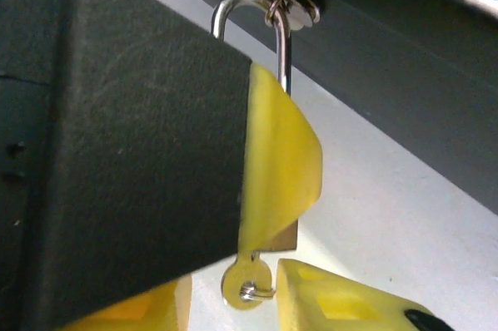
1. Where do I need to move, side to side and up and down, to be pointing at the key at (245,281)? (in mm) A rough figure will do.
right 3 millimetres, down 0 millimetres
